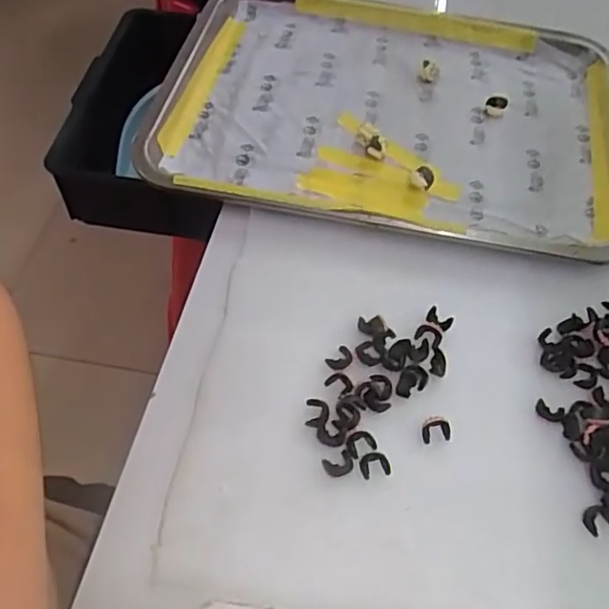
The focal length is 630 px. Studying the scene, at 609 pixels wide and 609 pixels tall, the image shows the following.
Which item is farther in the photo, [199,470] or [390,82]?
[390,82]

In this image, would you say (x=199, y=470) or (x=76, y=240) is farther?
(x=76, y=240)

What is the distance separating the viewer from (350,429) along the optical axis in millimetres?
340

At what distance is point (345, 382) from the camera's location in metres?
0.35

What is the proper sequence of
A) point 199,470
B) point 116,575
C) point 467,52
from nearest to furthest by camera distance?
point 116,575, point 199,470, point 467,52

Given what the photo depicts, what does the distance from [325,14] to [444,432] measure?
1.304ft

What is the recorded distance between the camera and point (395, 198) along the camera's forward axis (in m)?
0.45

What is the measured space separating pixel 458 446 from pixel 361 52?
354 mm

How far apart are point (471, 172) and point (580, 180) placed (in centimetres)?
8.2

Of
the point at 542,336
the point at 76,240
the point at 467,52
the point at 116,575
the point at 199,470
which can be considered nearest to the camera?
the point at 116,575

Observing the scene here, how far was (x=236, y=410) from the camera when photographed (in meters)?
0.35

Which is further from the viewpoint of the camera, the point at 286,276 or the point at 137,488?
the point at 286,276

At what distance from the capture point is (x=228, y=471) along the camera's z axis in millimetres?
331

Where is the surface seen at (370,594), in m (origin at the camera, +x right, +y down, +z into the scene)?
(0.031, 0.137, 0.301)

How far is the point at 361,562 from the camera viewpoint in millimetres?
308

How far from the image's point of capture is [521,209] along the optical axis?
0.44 m

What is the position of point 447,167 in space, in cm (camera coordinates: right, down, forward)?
(10.5, -10.1, 46.0)

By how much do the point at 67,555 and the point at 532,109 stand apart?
463 mm

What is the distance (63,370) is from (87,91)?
617 millimetres

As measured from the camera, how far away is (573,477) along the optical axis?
334 mm

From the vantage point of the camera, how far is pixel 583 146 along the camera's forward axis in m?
0.48

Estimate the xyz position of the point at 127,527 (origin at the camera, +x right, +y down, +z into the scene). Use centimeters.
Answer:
(-8.7, 10.9, 31.3)

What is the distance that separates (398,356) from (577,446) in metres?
0.11
